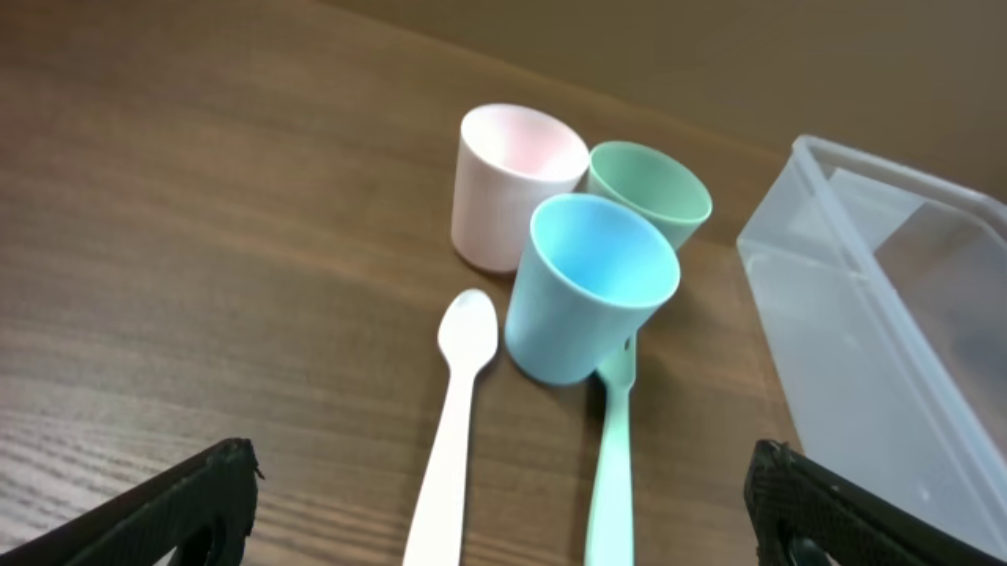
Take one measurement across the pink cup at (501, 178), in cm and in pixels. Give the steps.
Actual span ~ 9.9 cm
Edge pixels: (455, 247), (544, 114)
Apparent span = sqrt((544 - 455)**2 + (247 - 114)**2) = 160 px
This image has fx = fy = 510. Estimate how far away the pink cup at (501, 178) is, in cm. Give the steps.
Depth = focal length * actual span / apparent span = 510 * 9.9 / 160 = 31.6 cm
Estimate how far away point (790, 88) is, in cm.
55.8
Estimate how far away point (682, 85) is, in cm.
56.9
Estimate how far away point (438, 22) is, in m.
0.551
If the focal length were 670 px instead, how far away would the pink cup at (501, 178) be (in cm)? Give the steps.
Depth = focal length * actual span / apparent span = 670 * 9.9 / 160 = 41.5 cm
